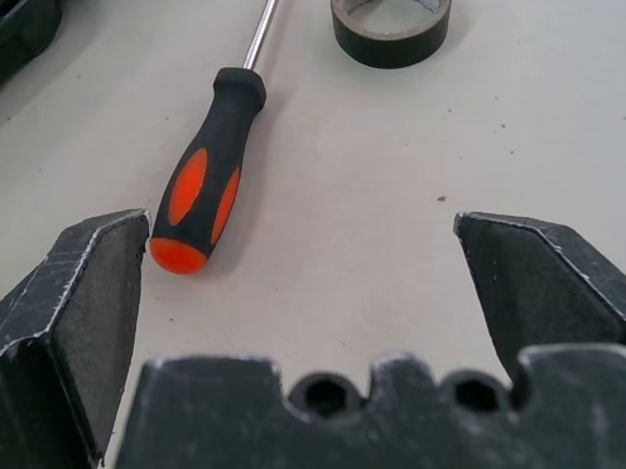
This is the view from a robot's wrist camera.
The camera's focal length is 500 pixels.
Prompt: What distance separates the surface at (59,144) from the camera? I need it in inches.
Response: about 8.8 in

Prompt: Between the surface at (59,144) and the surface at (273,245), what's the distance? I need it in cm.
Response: about 11.6 cm

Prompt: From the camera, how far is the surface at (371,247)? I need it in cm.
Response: about 18.7 cm

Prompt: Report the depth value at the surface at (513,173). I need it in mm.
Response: about 192 mm

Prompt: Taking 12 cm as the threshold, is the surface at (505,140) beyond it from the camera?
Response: yes

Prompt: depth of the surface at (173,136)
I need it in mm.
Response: about 218 mm

